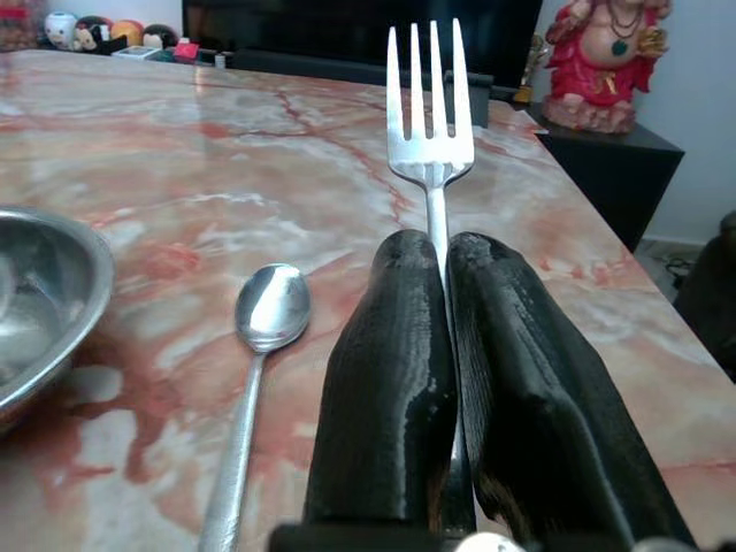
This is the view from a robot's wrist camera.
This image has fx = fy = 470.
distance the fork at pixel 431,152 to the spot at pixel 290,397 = 12.5 centimeters
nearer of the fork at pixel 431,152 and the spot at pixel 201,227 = the fork at pixel 431,152
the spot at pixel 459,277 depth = 8.1 centimeters
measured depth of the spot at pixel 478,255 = 8.1 centimeters
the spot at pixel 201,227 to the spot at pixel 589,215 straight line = 31.8 centimeters
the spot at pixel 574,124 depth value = 123.5 centimeters
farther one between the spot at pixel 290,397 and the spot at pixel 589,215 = the spot at pixel 589,215
